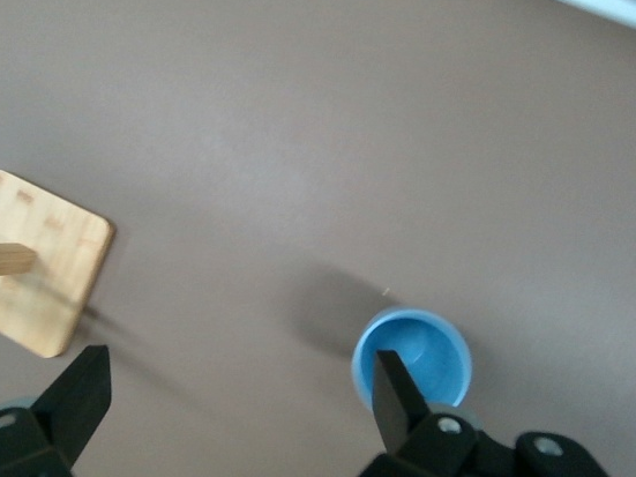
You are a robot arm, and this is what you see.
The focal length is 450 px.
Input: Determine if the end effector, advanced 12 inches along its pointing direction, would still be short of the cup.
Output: no
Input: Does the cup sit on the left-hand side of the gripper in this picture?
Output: no
